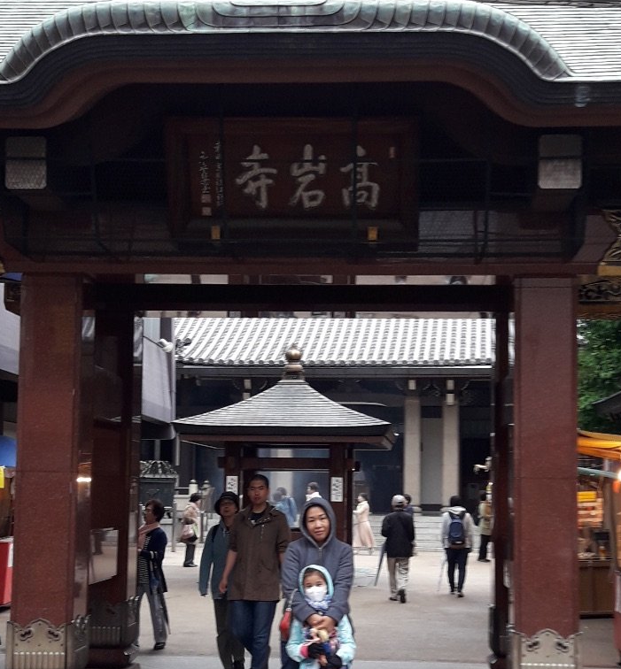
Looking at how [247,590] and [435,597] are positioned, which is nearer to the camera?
[247,590]

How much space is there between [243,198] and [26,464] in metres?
2.73

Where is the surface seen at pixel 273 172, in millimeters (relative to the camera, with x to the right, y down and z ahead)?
(-288, -1257, 9177)

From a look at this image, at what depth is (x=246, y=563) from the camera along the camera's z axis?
10.4 meters

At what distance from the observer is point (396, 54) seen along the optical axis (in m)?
8.08

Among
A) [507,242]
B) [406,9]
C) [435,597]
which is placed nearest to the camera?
[406,9]

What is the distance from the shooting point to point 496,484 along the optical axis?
11.4 metres

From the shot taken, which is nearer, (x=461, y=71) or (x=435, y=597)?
(x=461, y=71)

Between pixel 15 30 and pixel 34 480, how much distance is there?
12.3ft

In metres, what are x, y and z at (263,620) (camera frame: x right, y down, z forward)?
(-0.41, 2.51, 10.42)

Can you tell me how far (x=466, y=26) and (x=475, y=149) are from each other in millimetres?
1259

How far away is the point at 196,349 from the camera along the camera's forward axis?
37.3 m

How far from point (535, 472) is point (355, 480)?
1149 inches

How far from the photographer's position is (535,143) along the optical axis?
9.06 meters

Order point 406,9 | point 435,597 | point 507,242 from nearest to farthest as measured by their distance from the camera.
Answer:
point 406,9 → point 507,242 → point 435,597

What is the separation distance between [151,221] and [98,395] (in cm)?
208

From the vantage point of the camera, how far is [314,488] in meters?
28.5

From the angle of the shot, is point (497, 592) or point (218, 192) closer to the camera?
point (218, 192)

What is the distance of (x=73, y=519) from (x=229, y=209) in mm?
2751

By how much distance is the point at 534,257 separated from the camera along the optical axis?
9.43m

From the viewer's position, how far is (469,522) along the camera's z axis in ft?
73.6

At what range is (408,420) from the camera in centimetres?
3632

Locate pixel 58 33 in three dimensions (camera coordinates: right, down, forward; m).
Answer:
(-1.73, -2.07, 8.14)
